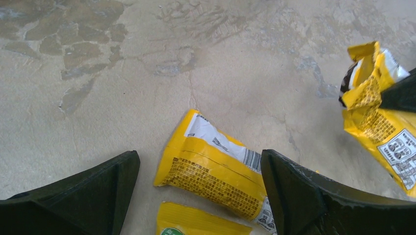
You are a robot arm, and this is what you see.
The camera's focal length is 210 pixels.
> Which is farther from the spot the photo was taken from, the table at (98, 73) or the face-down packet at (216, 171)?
The table, by depth.
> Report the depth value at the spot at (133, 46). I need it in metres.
The spot at (133, 46) sits about 0.185 metres away.
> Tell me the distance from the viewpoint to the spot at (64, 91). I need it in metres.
It's about 0.156 metres away.
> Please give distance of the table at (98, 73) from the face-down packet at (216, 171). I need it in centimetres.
My estimate is 12.1 centimetres.
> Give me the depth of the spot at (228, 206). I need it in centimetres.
Its depth is about 14.6 centimetres.
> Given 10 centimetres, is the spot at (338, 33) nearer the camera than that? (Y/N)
N.
